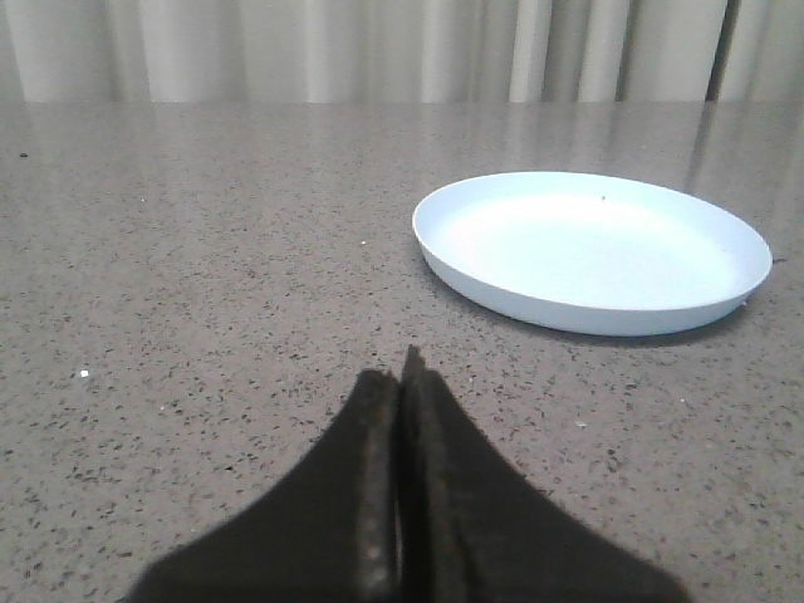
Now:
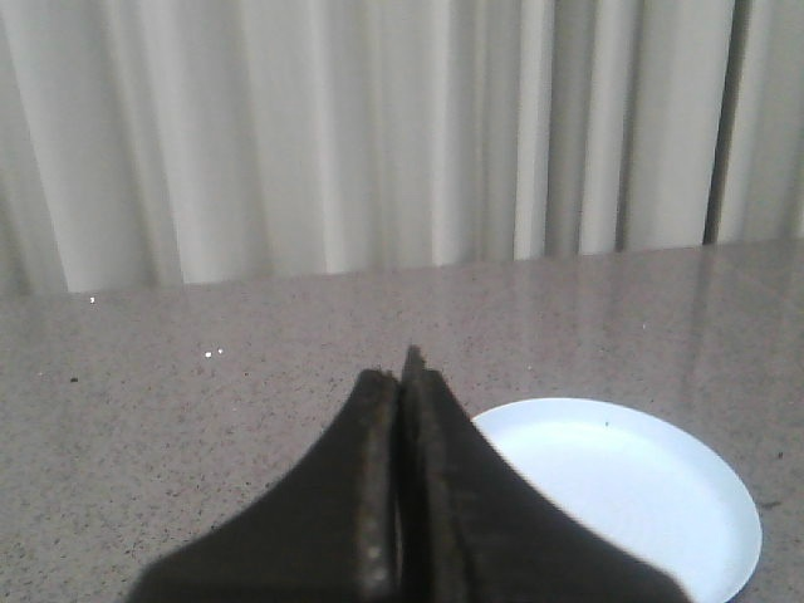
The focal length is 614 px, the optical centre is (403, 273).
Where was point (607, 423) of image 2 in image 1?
[604, 197]
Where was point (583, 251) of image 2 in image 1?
[582, 99]
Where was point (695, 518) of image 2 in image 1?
[697, 262]
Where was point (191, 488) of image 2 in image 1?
[148, 229]
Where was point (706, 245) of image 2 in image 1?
[709, 101]
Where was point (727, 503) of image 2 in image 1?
[734, 249]
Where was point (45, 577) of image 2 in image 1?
out of view
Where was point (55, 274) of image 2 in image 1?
[13, 86]
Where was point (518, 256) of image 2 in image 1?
[513, 99]
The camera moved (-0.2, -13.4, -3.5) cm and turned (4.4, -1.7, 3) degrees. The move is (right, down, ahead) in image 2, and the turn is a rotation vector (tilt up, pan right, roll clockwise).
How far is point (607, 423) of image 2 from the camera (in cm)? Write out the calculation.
Match in image 1: (604, 197)
Lens distortion: small
With the camera's turn undone = (604, 197) rotated by (-4.4, 1.7, -3) degrees = (620, 233)
Shift in y = 233 − 423 = -190 px
Pixels from centre = 233 − 273 = -40 px
Depth = (focal length × move down − pixels from centre × move ahead) / shift = (614 × (-13.4) − (-40) × (-3.5)) / (-190) = (-8227.6 − 140) / (-190) = -8367.6 / (-190) = 44.0 cm
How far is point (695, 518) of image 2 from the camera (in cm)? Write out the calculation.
Match in image 1: (697, 262)
Lens distortion: small
With the camera's turn undone = (697, 262) rotated by (-4.4, 1.7, -3) degrees = (720, 293)
Shift in y = 293 − 518 = -225 px
Pixels from centre = 293 − 273 = 20 px
Depth = (focal length × move down − pixels from centre × move ahead) / shift = (614 × (-13.4) − 20 × (-3.5)) / (-225) = (-8227.6 − (-70)) / (-225) = -8157.6 / (-225) = 36.3 cm
